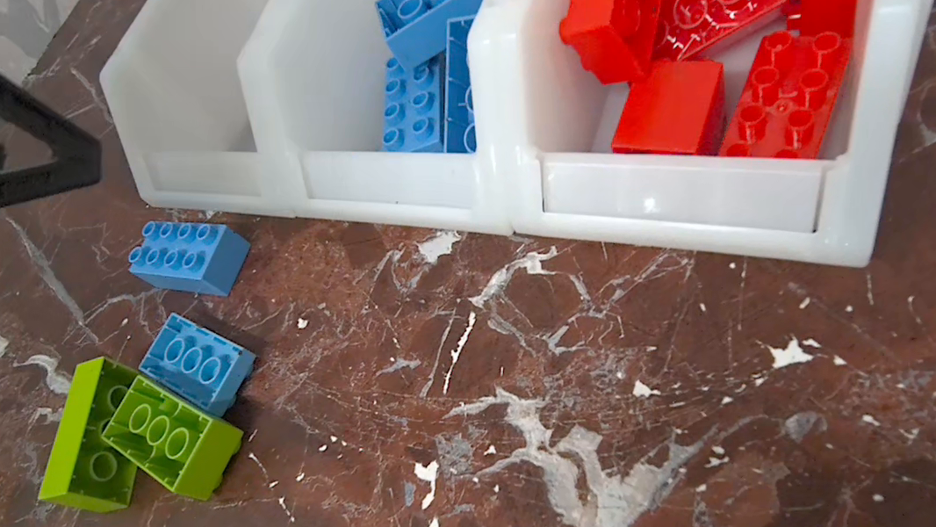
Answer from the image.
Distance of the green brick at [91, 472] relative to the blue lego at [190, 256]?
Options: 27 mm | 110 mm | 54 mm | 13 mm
110 mm
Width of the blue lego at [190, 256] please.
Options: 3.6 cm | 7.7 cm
3.6 cm
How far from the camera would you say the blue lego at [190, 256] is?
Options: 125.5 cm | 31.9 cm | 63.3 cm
31.9 cm
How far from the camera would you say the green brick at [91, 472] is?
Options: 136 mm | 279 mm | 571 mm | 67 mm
279 mm
